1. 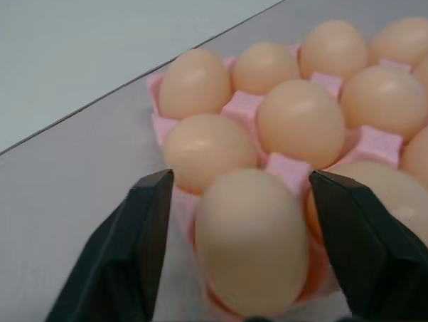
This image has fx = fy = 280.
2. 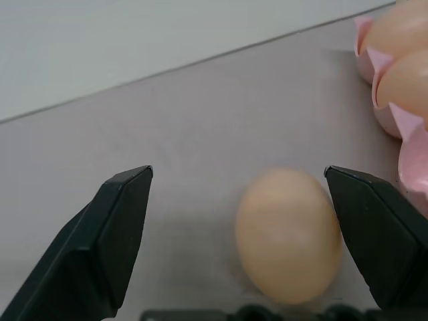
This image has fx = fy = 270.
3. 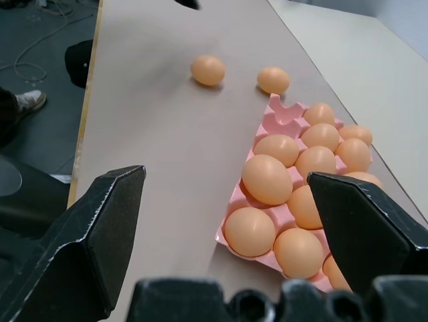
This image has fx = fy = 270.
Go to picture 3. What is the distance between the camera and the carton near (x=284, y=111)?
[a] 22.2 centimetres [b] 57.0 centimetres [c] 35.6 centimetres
[c]

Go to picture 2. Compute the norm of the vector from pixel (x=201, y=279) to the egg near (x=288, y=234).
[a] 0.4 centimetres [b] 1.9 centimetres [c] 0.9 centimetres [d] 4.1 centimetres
[d]

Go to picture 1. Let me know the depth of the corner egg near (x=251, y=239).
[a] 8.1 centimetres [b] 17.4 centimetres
[a]

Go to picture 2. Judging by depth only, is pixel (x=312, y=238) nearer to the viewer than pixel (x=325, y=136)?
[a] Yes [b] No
[a]

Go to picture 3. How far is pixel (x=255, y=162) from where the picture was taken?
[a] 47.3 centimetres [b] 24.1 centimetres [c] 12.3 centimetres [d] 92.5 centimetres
[b]

